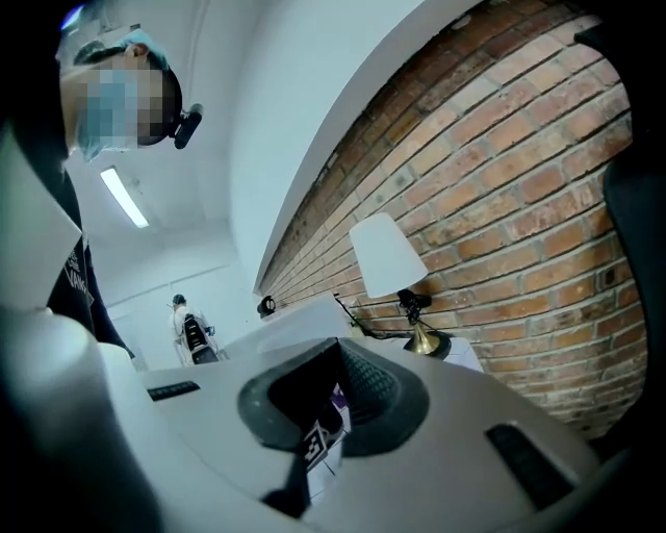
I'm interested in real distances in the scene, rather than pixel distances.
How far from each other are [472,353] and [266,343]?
0.508m

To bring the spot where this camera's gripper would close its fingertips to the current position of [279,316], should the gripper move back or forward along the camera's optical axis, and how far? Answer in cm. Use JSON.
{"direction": "forward", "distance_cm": 24.5}

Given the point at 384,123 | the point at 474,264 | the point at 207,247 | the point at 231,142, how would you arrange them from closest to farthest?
the point at 474,264 → the point at 384,123 → the point at 231,142 → the point at 207,247

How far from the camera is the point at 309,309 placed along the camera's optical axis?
15.35 inches

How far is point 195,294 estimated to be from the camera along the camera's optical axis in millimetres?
2238

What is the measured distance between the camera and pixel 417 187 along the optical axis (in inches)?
13.97

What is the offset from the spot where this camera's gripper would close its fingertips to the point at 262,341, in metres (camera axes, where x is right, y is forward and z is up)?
(-0.162, 0.212, -0.130)

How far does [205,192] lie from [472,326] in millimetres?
3215

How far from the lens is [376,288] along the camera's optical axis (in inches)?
13.52

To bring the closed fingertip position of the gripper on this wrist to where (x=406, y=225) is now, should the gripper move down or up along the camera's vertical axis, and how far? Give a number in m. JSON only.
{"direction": "up", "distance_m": 0.155}

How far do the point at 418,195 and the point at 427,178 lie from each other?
0.047m

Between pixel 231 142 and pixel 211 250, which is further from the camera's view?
pixel 211 250

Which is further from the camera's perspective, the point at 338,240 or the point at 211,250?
the point at 211,250

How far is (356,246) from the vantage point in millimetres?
388

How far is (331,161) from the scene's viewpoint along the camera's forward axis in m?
0.546

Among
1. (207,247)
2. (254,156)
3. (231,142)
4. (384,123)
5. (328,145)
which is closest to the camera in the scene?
(384,123)

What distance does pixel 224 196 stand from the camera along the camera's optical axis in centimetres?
226.6

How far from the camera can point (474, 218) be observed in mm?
276

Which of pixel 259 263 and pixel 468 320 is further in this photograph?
pixel 259 263

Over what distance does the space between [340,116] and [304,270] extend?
32.49 inches

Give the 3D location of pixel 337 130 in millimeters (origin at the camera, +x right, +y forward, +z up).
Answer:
(3, 388, 390)

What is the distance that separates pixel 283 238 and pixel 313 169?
70.2 cm

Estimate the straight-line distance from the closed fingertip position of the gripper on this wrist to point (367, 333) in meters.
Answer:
0.623

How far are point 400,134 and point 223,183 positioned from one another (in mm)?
2729

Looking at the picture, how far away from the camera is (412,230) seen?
1.320ft

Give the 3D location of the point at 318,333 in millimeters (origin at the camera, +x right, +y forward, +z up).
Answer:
(-45, 381, -183)

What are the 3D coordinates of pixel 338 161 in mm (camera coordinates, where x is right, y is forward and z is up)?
(8, 521, 367)
